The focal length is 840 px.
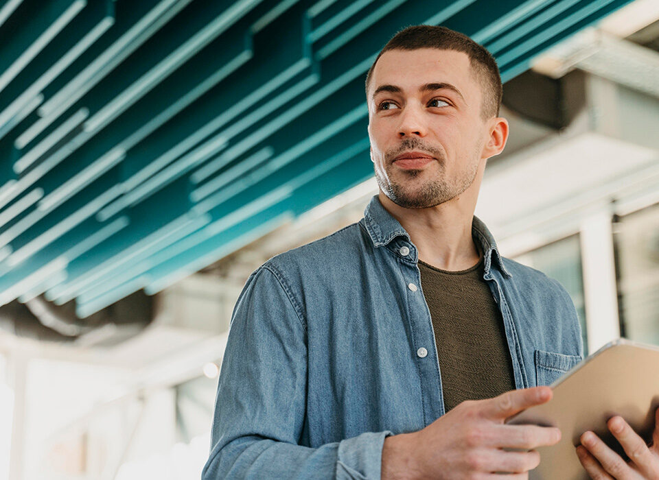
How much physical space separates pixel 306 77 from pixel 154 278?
248 cm

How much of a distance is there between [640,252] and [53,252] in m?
3.35

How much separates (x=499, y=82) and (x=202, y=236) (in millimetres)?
3324

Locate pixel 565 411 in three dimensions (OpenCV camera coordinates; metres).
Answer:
(0.28, 0.20, 1.01)

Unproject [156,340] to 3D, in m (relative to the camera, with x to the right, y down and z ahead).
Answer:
(-1.52, 0.88, 7.43)

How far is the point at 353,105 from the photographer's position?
142 inches

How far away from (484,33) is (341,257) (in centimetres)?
178

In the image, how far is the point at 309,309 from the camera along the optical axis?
4.27 ft

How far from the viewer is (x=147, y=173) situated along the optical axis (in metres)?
4.12

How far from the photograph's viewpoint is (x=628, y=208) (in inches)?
171

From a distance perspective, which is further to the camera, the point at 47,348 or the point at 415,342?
the point at 47,348

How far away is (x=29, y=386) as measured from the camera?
7930 mm

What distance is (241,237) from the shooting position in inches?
190

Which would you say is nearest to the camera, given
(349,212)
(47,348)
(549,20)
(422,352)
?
(422,352)

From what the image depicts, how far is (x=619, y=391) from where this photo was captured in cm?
106

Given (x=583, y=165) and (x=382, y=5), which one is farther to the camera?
(x=583, y=165)

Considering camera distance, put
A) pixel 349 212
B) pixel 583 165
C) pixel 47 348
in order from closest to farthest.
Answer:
pixel 583 165 < pixel 349 212 < pixel 47 348

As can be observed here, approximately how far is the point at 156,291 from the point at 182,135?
260 cm

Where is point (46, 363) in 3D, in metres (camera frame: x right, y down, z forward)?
(-2.71, 1.18, 8.07)

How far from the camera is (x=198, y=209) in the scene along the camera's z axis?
14.7ft

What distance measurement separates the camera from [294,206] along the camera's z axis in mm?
4461

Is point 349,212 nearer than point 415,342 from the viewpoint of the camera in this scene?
No

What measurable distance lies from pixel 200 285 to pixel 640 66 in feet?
14.4
